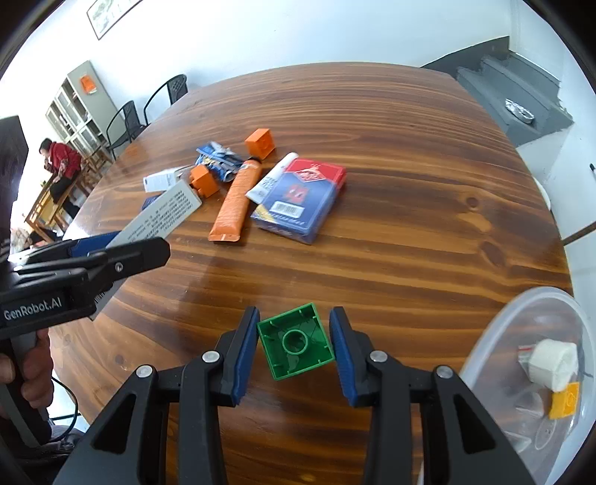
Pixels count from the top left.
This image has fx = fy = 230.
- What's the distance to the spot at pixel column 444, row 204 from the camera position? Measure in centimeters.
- From where the picture was taken, the spot at pixel column 444, row 204 is about 19.1 centimeters away.
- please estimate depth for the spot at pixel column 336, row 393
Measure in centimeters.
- The spot at pixel column 336, row 393 appears at a camera distance of 13.4 centimeters.
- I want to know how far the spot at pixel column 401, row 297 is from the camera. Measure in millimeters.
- Seen from the camera, the spot at pixel column 401, row 297 lies at a depth of 158 millimeters.
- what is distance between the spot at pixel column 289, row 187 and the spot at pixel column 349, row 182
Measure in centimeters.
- The spot at pixel column 349, row 182 lies at a distance from the spot at pixel column 289, row 187 of about 6.5 centimeters.
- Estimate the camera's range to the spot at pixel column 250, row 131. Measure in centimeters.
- In this image, the depth of the spot at pixel column 250, row 131 is roughly 33.3 centimeters.
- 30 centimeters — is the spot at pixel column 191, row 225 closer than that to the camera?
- Yep.
